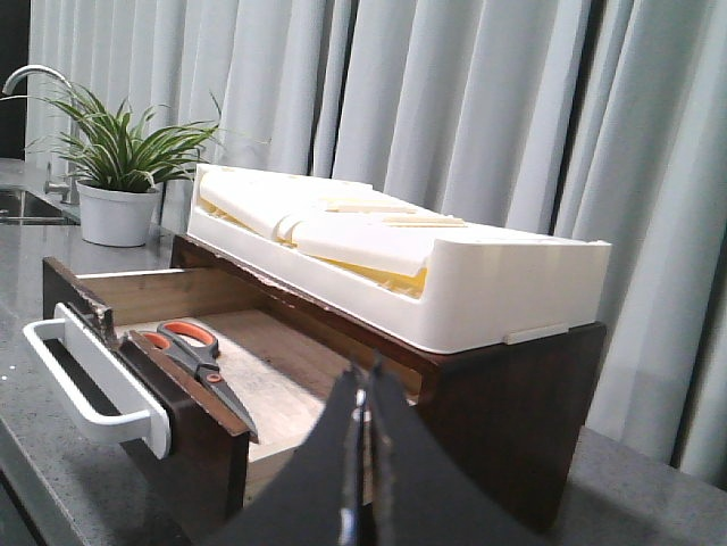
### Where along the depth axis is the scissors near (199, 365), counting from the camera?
approximately 16.5in

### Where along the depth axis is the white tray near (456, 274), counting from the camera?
approximately 13.2in

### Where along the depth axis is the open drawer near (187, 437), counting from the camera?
approximately 11.9in

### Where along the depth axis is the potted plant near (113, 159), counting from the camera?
approximately 41.8in

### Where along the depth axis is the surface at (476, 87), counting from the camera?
approximately 32.0in

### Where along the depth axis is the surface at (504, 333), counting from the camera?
approximately 15.1in

